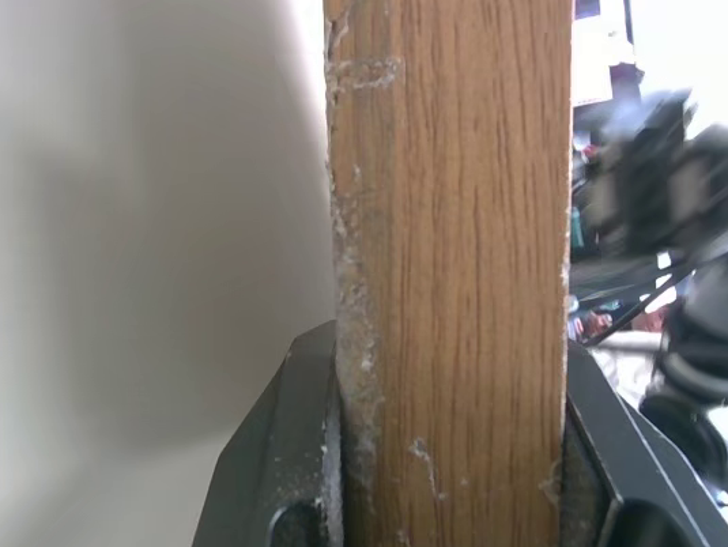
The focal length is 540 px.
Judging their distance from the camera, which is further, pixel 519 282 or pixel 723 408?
pixel 723 408

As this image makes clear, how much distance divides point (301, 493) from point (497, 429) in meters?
0.024

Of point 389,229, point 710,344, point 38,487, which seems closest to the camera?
point 389,229

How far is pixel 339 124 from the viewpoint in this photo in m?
0.063

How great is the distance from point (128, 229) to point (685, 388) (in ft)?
1.155

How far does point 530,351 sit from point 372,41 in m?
0.039

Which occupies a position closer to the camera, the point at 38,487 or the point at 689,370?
the point at 38,487

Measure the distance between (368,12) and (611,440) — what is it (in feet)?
0.182

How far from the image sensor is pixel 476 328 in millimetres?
61

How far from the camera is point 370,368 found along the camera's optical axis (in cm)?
6.3

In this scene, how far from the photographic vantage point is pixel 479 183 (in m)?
0.060

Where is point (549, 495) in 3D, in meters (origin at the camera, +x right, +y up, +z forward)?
(0.022, -0.026, 0.062)

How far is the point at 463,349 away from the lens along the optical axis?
6.1cm

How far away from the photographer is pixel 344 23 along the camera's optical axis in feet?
0.204

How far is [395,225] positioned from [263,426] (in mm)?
29

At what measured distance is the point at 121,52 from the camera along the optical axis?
120mm

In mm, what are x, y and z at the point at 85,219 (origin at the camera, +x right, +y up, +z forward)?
(-56, 11, 107)

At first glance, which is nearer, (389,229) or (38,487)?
(389,229)

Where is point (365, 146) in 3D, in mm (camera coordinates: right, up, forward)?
(0, 14, 61)

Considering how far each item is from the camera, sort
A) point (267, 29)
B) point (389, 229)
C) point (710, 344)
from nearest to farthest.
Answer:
point (389, 229) → point (267, 29) → point (710, 344)

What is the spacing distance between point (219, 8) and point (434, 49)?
0.398 ft

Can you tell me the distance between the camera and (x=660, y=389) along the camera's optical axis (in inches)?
13.98

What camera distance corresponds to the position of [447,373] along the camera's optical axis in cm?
6.1
